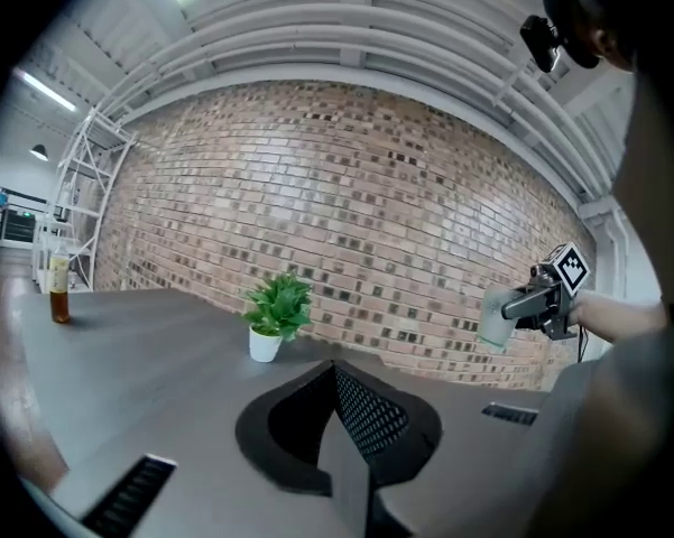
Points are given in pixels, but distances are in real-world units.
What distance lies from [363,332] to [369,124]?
1.130 metres

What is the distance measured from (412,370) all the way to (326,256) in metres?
0.715

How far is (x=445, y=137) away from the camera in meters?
0.795

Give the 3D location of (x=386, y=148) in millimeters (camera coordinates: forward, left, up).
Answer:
(790, -266, 656)

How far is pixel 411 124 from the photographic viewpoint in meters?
0.799

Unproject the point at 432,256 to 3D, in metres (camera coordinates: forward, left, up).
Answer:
(0.763, -0.465, 0.064)

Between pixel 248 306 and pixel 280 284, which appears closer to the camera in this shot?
pixel 280 284

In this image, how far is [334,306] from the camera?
2.485 feet

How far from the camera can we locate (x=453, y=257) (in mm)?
762

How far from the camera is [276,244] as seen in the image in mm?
770

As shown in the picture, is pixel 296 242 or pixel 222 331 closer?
pixel 222 331

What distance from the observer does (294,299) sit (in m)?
0.485

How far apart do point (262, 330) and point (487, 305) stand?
1.758 ft

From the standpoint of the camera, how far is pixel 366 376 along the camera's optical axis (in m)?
0.083

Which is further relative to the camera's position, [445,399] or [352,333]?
[352,333]

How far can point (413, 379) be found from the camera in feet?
1.876

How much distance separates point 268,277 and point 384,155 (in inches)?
33.95
